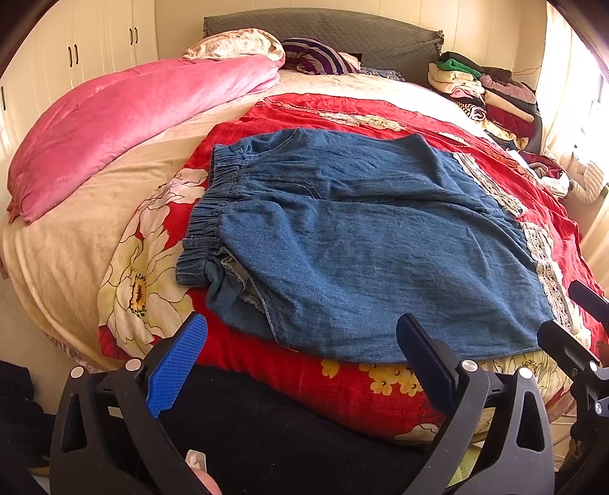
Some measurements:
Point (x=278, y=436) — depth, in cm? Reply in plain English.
Point (x=278, y=436) has a depth from the camera of 12.3 centimetres.
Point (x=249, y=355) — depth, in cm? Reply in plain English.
The camera sees point (x=249, y=355) at a depth of 17.1 centimetres.
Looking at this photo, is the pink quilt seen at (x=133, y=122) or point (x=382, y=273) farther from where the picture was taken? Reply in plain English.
Depth comparison of the pink quilt seen at (x=133, y=122) and point (x=382, y=273): the farther is the pink quilt seen at (x=133, y=122).
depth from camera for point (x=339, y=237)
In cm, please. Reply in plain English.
The depth of point (x=339, y=237) is 21.9 centimetres.
